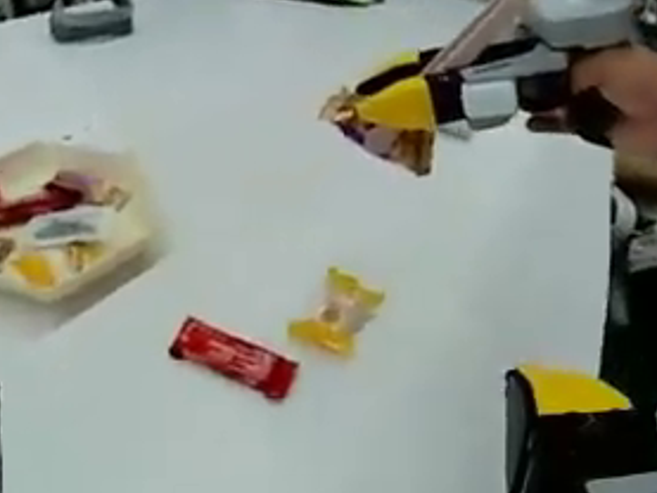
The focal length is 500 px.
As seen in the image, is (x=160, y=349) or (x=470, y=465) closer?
(x=470, y=465)

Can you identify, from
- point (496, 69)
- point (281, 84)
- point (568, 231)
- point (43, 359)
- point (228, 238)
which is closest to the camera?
point (496, 69)

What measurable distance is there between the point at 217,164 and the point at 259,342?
0.25 meters

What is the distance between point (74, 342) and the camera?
1.044ft

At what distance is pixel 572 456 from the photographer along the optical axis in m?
0.08

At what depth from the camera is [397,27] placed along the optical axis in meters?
1.16

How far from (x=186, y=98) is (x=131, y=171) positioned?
24.8 centimetres

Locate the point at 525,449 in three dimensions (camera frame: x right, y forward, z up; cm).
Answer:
(4.2, 9.5, -4.4)

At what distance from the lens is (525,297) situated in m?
0.44

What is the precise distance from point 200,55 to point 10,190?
0.48 metres

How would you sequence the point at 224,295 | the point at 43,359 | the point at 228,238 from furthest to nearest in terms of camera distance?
the point at 228,238 → the point at 224,295 → the point at 43,359

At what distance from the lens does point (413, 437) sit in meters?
0.32

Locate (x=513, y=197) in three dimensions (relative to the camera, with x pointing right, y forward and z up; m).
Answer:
(0.224, 0.576, 0.050)

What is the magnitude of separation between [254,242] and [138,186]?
121mm

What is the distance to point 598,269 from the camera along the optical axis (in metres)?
0.49

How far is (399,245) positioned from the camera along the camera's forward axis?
0.47 metres

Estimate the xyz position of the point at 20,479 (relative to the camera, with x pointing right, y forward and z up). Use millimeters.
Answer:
(-167, 231, -147)

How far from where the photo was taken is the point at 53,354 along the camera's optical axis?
12.04 inches

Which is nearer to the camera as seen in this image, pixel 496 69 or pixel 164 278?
pixel 496 69

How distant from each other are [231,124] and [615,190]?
0.87 meters

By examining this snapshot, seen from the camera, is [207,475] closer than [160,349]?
Yes

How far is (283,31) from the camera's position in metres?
0.99

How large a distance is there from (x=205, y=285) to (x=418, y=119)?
8.30 inches
